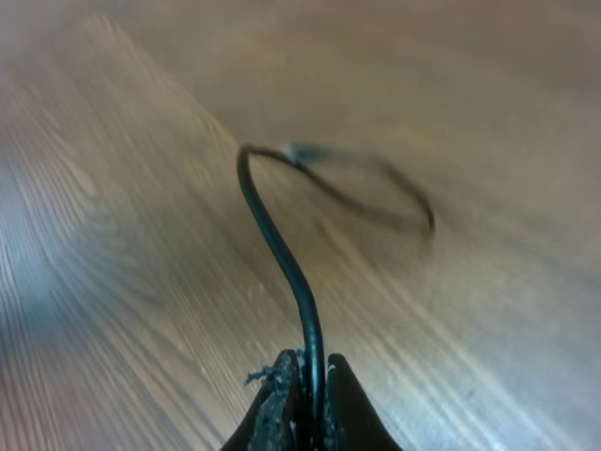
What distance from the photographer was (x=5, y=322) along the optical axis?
16.88 inches

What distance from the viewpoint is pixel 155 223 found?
0.436 metres

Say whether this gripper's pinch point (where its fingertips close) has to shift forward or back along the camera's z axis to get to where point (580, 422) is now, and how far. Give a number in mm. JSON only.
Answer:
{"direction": "forward", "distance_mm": 144}

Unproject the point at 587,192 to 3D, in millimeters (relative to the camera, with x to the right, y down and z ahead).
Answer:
(230, -27, 311)

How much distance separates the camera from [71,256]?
45.1 centimetres

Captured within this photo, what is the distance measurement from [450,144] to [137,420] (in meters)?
0.359

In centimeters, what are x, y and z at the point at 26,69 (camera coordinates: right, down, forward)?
(-47.7, -27.3, 72.9)

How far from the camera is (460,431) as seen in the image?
25.6 centimetres

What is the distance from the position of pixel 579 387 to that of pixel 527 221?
12.6 centimetres

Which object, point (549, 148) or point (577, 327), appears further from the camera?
point (549, 148)

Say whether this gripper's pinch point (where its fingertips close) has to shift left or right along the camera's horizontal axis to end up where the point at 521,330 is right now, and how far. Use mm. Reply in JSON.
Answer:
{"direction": "right", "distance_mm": 150}

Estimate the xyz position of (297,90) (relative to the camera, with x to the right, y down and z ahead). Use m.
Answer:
(-0.003, -0.160, 0.482)

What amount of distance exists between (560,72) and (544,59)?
25 mm

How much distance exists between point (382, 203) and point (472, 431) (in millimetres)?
191

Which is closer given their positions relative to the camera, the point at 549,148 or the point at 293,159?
the point at 549,148

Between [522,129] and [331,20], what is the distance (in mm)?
304

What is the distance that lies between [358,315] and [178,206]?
9.16 inches

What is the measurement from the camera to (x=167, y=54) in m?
0.616

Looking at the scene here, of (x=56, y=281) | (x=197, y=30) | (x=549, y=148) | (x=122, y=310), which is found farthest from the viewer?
(x=197, y=30)

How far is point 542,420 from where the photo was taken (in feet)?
0.804

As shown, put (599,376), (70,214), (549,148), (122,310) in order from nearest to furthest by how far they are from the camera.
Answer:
1. (599,376)
2. (549,148)
3. (122,310)
4. (70,214)

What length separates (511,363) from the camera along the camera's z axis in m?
0.267

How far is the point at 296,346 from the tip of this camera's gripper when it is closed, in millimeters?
232

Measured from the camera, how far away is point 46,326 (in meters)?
0.409

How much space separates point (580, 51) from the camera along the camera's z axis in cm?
38.5

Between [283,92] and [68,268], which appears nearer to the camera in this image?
[68,268]

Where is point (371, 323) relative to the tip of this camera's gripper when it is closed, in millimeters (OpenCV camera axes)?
(50, 41, 216)
